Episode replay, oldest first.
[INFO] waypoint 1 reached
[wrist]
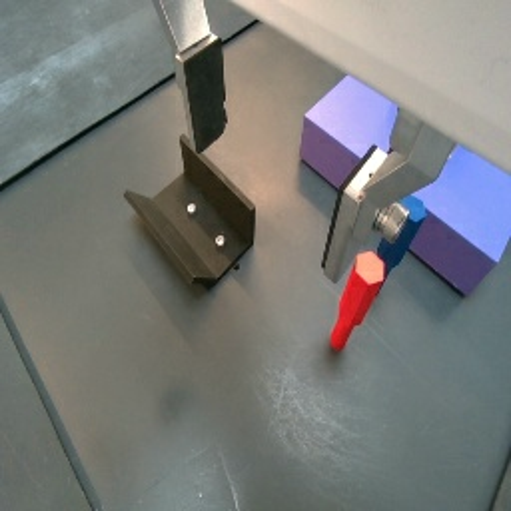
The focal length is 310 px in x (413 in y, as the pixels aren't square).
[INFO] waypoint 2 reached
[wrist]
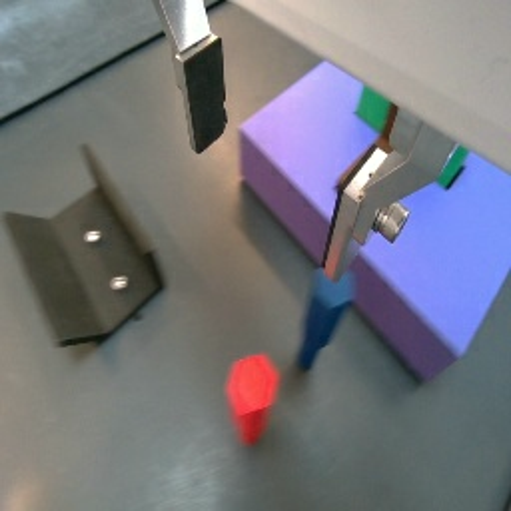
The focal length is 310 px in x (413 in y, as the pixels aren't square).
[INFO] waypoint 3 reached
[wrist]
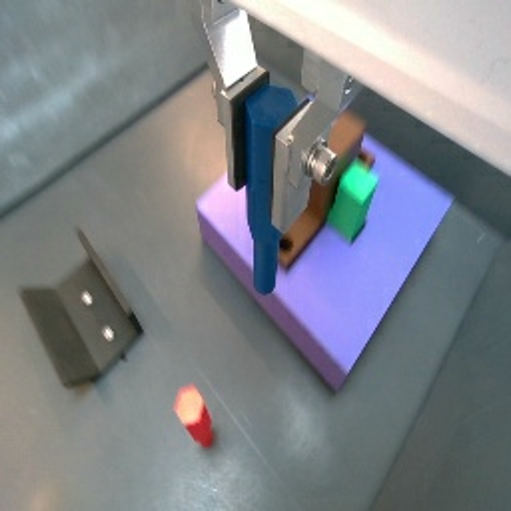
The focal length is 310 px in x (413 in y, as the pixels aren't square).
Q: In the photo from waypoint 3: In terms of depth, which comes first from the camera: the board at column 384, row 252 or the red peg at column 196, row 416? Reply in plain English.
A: Between the board at column 384, row 252 and the red peg at column 196, row 416, the one that comes first in depth is the red peg.
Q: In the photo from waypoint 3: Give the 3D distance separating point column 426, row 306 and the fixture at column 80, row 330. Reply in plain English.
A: From point column 426, row 306 to the fixture at column 80, row 330 it is 427 mm.
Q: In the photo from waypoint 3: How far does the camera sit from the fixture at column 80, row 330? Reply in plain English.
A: From the lens, the fixture at column 80, row 330 is about 374 mm away.
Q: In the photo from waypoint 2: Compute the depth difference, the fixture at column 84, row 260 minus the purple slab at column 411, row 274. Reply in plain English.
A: The depth of the fixture at column 84, row 260 exceeds that of the purple slab at column 411, row 274 by 55 mm.
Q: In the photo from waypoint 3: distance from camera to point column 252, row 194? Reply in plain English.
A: The camera depth at point column 252, row 194 is 147 mm.
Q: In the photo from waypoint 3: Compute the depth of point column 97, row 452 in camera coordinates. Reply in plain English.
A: The picture puts point column 97, row 452 at a depth of 323 mm.
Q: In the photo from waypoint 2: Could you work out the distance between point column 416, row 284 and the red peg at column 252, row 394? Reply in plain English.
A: The direct distance between point column 416, row 284 and the red peg at column 252, row 394 works out to 151 mm.
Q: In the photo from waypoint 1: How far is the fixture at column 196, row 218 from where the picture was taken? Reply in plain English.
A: Seen from the camera, the fixture at column 196, row 218 lies at a depth of 368 mm.
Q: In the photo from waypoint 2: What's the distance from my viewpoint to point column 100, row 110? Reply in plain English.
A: Point column 100, row 110 appears at a camera distance of 386 mm.
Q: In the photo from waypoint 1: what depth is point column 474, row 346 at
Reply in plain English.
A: The range from the camera to point column 474, row 346 is 308 mm.
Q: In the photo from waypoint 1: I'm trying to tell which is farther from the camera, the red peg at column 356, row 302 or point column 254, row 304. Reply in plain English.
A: Between the red peg at column 356, row 302 and point column 254, row 304, the more distant from the lens is point column 254, row 304.
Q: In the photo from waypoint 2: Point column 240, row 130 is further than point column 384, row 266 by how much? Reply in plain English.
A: Subtracting the depth of point column 384, row 266 from that of point column 240, row 130 gives 61 mm.
